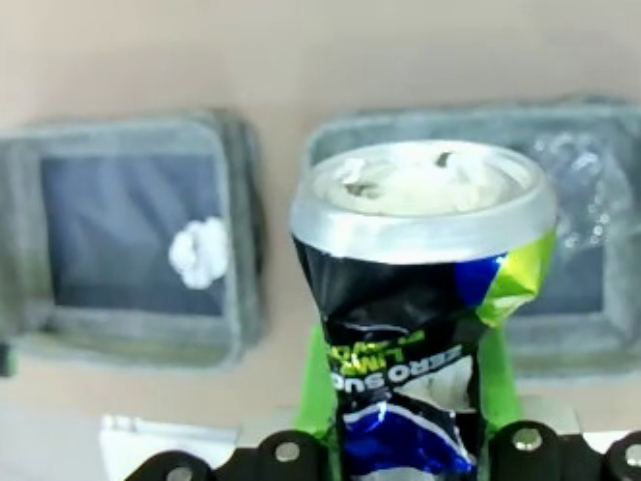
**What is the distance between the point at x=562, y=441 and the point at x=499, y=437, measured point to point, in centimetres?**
Straight line: 1.1 centimetres.

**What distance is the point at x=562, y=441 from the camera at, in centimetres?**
10.4 centimetres from the camera.

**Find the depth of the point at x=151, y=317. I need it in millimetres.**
707 millimetres.

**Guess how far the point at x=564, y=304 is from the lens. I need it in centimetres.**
The camera is 60.3 centimetres from the point at x=564, y=304.

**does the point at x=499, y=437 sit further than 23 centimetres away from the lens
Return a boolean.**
false

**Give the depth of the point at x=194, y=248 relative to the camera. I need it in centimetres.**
Roughly 64.7 centimetres.

